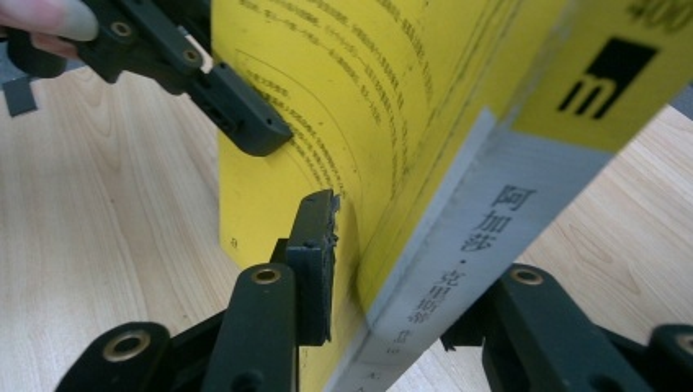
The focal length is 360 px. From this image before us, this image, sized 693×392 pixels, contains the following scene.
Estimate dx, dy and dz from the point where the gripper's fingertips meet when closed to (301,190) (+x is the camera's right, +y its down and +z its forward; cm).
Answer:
(-2.8, -0.9, 4.5)

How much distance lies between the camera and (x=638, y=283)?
0.25 meters

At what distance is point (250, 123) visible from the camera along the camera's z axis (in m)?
0.14

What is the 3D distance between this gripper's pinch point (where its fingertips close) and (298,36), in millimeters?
69

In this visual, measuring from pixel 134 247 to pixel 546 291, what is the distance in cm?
26.1

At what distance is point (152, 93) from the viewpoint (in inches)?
12.69

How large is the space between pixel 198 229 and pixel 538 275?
236 mm

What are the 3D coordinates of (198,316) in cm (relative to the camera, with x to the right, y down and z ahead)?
(-9.4, 7.7, 22.7)

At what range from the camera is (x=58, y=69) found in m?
0.17

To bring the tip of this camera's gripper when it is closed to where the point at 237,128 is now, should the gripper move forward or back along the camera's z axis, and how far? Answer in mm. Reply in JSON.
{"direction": "forward", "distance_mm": 32}

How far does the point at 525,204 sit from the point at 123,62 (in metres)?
0.14

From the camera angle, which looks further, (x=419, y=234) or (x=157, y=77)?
(x=157, y=77)

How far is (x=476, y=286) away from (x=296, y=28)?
105 mm

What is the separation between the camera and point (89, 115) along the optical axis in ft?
1.01

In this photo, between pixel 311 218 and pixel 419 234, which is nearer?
pixel 419 234

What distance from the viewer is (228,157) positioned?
0.628 ft

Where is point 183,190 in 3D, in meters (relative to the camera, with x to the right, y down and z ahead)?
(-0.124, -0.004, 0.272)

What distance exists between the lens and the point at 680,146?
31.3 cm

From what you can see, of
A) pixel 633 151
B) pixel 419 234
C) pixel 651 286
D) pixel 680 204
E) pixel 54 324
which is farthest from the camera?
pixel 633 151

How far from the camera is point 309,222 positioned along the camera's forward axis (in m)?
0.08

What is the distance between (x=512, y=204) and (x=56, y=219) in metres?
0.31

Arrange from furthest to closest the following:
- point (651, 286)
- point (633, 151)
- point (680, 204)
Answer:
point (633, 151)
point (680, 204)
point (651, 286)

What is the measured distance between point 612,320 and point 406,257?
0.26 meters

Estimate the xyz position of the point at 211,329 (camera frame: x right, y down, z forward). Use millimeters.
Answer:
(-24, 24, 65)

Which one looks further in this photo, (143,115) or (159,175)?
(143,115)

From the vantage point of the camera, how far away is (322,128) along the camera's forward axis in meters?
0.13

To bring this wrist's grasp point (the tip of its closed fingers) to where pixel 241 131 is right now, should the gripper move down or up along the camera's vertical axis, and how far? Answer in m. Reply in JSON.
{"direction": "up", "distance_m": 0.033}
